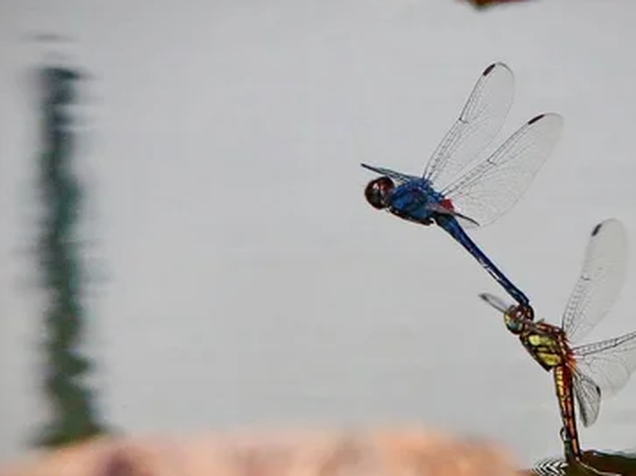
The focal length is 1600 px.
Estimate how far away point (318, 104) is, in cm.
37.4
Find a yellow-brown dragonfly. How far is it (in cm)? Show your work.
Location: (575, 327)
Endpoints: (568, 459), (605, 221)
Size in the image = √((605 - 568)² + (459 - 221)²) = 241 px
Real size ≈ 5.5 cm
Distance from the camera = focal length × real size / size in the image = 1600 × 5.5 / 241 = 36.5 cm
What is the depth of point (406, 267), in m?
0.373
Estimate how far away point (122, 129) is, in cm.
37.4
